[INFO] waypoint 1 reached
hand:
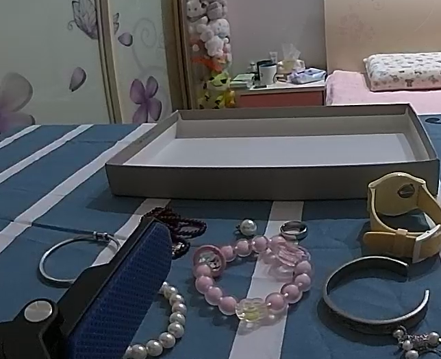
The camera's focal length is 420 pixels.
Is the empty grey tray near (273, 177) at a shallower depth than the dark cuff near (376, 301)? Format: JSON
{"result": false}
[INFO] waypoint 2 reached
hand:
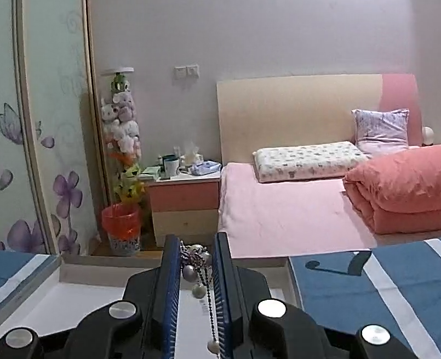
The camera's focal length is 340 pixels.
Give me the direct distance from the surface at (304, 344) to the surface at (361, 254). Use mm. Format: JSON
{"result_mm": 451}
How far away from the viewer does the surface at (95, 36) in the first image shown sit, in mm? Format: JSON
{"result_mm": 1673}
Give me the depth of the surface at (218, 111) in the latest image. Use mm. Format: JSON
{"result_mm": 2215}
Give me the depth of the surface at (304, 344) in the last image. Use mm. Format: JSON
{"result_mm": 66}
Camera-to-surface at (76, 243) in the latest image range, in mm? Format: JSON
{"result_mm": 1910}
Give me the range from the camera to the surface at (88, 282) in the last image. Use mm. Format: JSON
{"result_mm": 435}
